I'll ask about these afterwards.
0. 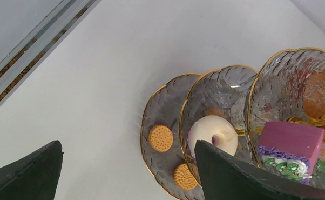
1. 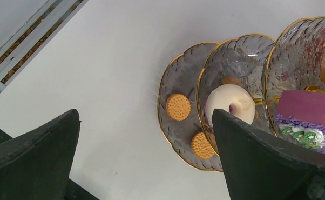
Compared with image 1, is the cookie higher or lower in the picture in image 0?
Lower.
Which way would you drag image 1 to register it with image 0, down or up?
Down.
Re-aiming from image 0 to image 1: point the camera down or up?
Down.
